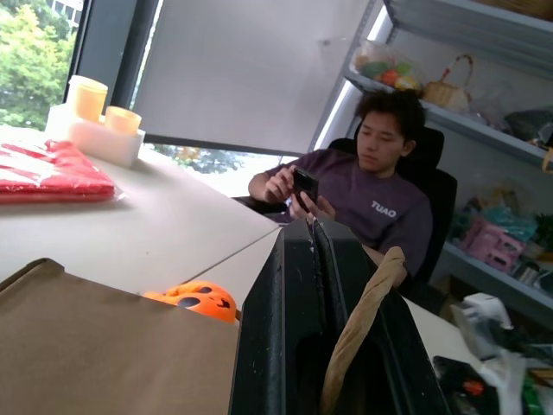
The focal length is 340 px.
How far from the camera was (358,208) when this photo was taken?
3.501 feet

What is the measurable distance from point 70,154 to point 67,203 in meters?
0.133

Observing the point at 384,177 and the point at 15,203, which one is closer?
the point at 15,203

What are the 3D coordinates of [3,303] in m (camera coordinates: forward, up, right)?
(0.198, -0.056, -0.160)

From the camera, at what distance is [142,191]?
564 millimetres

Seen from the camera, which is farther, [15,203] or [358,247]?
[15,203]

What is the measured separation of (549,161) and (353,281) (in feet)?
4.933

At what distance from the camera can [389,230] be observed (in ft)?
3.398

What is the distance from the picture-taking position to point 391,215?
1.032m

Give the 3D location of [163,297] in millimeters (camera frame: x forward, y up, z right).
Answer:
(304, -81, -100)

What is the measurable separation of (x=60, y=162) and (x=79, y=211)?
0.102 meters

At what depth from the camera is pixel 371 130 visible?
3.521ft

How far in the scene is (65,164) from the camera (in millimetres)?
480

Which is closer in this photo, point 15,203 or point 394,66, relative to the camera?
point 15,203

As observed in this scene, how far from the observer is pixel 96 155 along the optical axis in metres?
0.608

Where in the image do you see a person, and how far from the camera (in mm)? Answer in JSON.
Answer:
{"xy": [380, 186], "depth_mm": 1101}

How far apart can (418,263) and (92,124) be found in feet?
3.041

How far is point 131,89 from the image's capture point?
0.950 m
